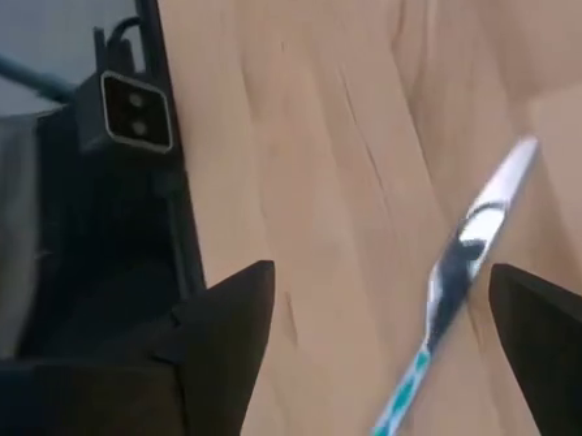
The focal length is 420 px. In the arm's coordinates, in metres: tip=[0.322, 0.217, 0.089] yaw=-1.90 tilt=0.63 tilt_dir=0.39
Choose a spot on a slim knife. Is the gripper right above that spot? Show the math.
Slim knife: pixel (466, 262)
Spot straight below the gripper: (464, 264)
Offset right in the image ≈ 0.001 m
Offset up in the image ≈ 0.001 m
Image right, in the arm's axes = (cos(yaw), sin(yaw)) = (cos(-1.90), sin(-1.90)) = (-0.323, -0.946)
Image up, in the arm's axes = (-sin(yaw), cos(yaw)) = (0.946, -0.323)
Move = offset right × image right + offset up × image up = 0.001 × (-0.323, -0.946) + 0.001 × (0.946, -0.323) = (0.001, -0.001) m
New position = tip + move = (0.322, 0.217) + (0.001, -0.001) = (0.323, 0.216) m
Distance to move = √(0.001² + (-0.001)²) = 0.001 m
Lined up (within 0.02 m)? 0.001 < 0.02, so yes
